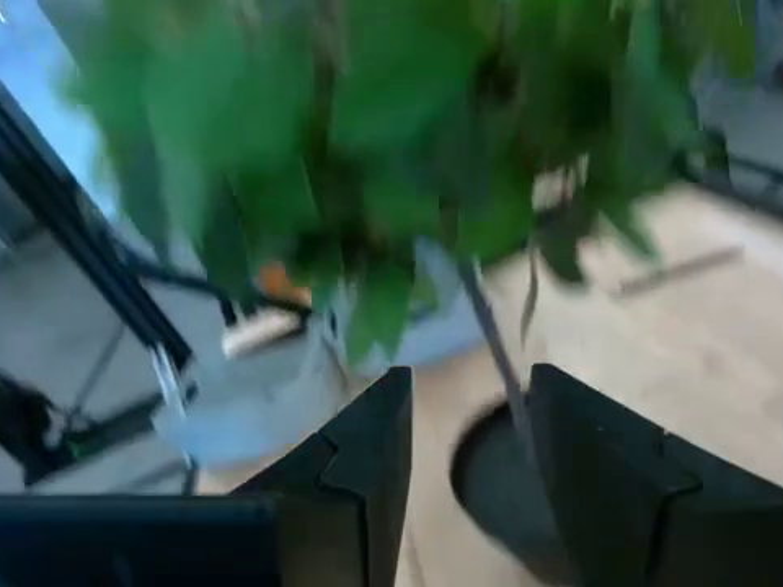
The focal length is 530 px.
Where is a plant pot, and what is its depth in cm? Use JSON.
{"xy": [269, 405], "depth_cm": 53.2}
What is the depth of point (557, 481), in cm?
8.9
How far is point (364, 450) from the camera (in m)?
0.068
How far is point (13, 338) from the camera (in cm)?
425.9
